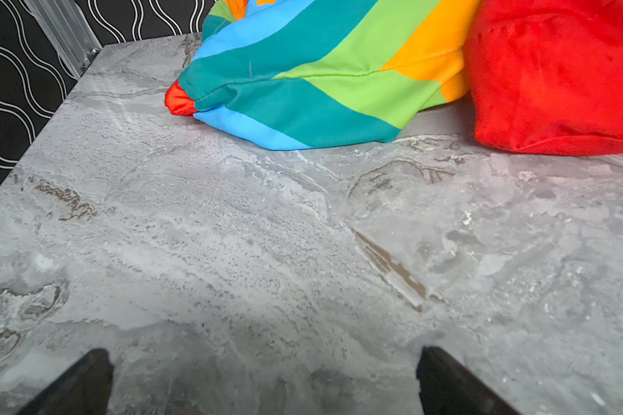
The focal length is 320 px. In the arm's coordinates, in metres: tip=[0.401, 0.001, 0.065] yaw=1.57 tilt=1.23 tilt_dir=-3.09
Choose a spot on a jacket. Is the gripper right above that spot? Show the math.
Jacket: at (338, 53)
Going straight down, the gripper lands at: (287, 413)
Offset right in the image ~ 0.052 m
Offset up in the image ~ 0.190 m
Image right, in the arm's axes = (cos(yaw), sin(yaw)) = (cos(1.57), sin(1.57)) = (0.001, 1.000)
Image up, in the arm's axes = (-sin(yaw), cos(yaw)) = (-1.000, 0.001)
Move = offset right * image right + offset up * image up = 0.052 * (0.001, 1.000) + 0.190 * (-1.000, 0.001) = (-0.190, 0.052) m
New position = tip + move = (0.401, 0.001) + (-0.190, 0.052) = (0.211, 0.053) m
Distance to move = sqrt((-0.190)**2 + 0.052**2) = 0.197 m
Lined up (within 0.02 m)? 0.197 >= 0.02, so no
